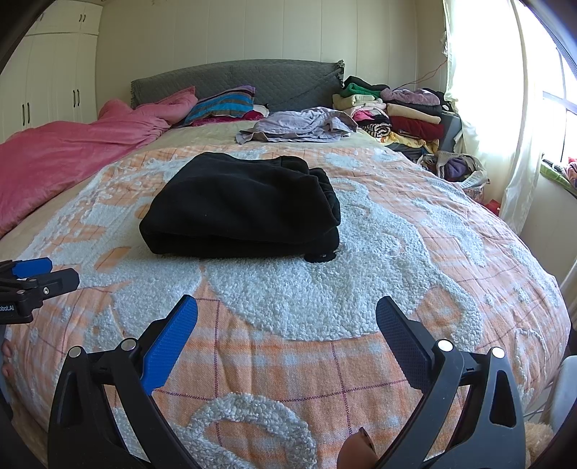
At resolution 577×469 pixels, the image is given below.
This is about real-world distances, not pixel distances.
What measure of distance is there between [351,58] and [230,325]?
2591mm

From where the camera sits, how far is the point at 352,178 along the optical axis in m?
0.404

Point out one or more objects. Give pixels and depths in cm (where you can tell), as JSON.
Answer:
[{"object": "folded garment", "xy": [242, 206], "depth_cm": 19.4}, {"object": "orange bedspread", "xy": [325, 368], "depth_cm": 12.3}, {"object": "pink blanket", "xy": [69, 159]}, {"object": "grey quilted headboard", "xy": [252, 78], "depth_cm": 163.6}, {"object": "crumpled lilac garment", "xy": [299, 126], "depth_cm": 79.9}]

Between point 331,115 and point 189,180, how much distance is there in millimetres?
822

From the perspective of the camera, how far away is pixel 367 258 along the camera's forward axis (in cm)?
20.0

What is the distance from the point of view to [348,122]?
0.811m

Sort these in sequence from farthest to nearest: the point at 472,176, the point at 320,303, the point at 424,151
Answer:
the point at 424,151 → the point at 472,176 → the point at 320,303

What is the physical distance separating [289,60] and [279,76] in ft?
0.881

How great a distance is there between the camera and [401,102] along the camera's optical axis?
1.370 m

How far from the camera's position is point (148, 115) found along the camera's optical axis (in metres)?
1.108

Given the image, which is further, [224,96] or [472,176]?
[224,96]

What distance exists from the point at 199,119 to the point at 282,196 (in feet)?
5.611

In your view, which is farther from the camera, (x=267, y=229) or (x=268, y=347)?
(x=267, y=229)

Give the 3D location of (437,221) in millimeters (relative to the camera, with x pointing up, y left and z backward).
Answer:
(23, -230, -280)

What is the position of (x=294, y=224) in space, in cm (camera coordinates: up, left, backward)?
(1.1, -0.6, -19.4)

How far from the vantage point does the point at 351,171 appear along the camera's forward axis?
428mm

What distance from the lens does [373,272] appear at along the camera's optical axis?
18.8 centimetres

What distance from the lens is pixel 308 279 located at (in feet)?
0.605
